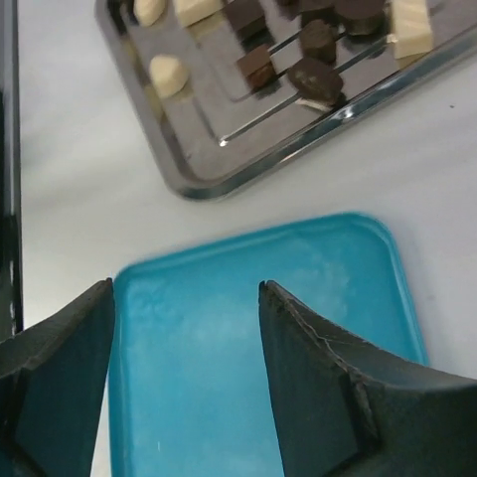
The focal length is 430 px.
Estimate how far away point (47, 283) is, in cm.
34.1
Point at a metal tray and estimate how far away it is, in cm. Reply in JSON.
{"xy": [225, 131], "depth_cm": 30.4}
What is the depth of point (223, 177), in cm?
29.3
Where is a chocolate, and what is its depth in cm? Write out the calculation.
Position in the image: (316, 37)
Edge pixels: (299, 42), (335, 42)
Size in pixels = 335 - 299 = 36 px
Actual size ≈ 2.2 cm
Distance = focal length × actual size / size in pixels = 430 × 2.2 / 36 = 26.3 cm
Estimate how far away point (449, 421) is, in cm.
4.7
